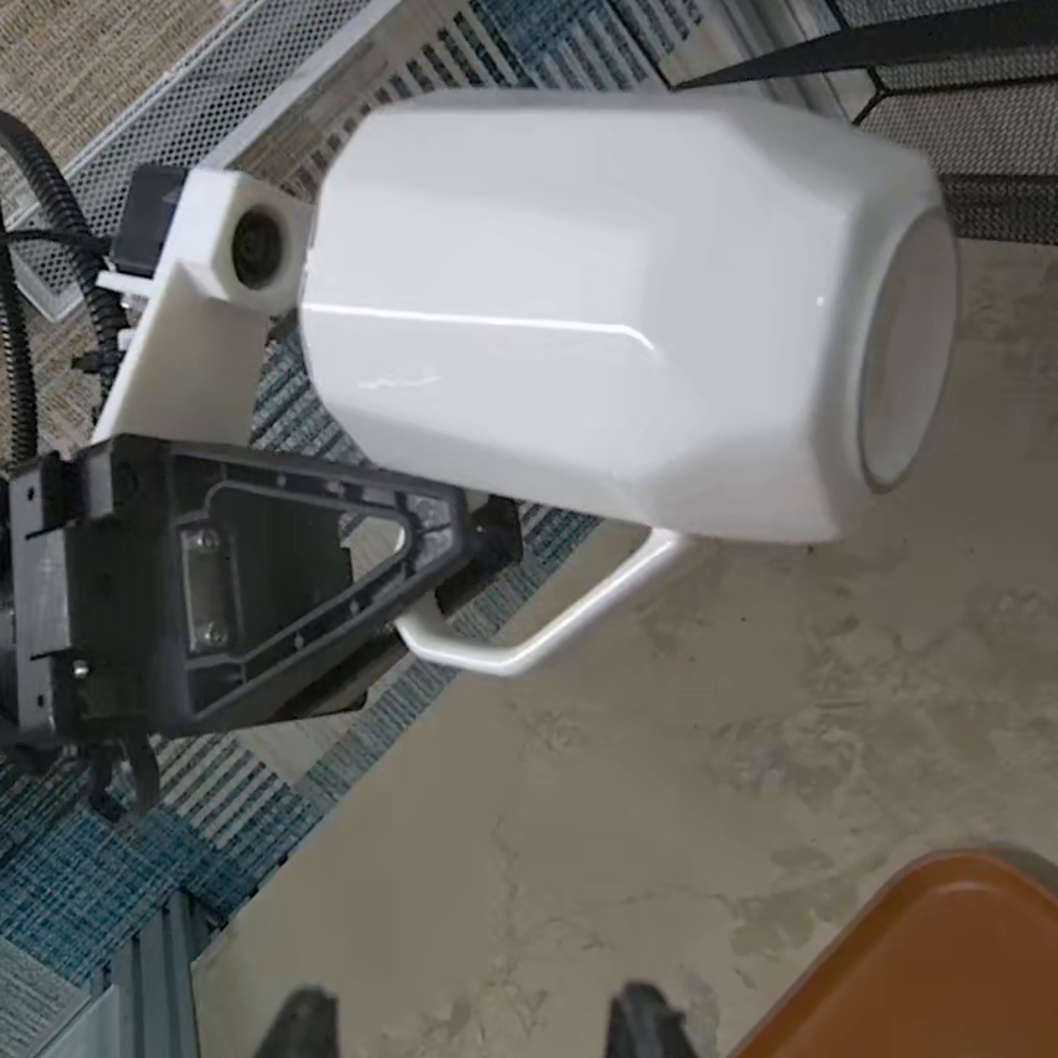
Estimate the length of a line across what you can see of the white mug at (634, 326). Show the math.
Actual span ≈ 11.8 cm
Opposite edges: (343, 428), (945, 219)
Span in the image = √((945 - 343)² + (428 - 219)²) = 637 px
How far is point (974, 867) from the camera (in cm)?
37.0
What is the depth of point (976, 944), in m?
0.357
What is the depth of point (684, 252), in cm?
16.0
